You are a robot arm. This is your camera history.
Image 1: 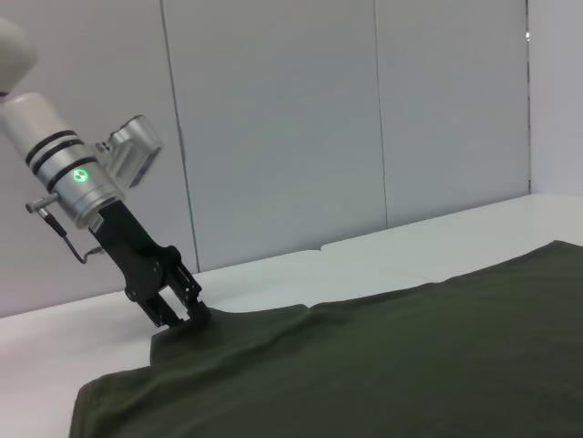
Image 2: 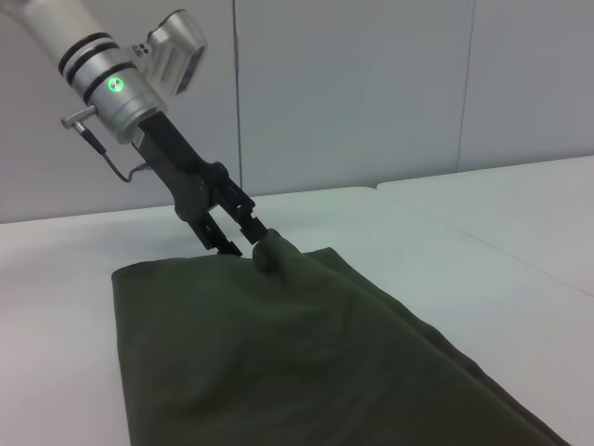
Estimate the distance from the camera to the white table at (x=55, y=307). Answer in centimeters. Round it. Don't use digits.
Fifty-one centimetres.
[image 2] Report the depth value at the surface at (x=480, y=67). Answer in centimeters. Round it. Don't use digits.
Ninety-two centimetres.
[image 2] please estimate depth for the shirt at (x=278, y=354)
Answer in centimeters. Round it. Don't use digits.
Forty-two centimetres.
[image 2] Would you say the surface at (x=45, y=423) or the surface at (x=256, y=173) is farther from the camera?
The surface at (x=256, y=173).
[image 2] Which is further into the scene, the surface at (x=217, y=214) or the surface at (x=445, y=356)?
The surface at (x=217, y=214).
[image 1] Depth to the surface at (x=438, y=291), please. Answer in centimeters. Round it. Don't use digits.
Sixty-five centimetres.
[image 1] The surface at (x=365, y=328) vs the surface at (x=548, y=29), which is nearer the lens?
The surface at (x=365, y=328).
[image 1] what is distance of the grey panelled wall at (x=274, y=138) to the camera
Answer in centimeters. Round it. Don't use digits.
Ninety-two centimetres.
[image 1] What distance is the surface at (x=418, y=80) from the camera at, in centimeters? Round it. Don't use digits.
One hundred five centimetres.
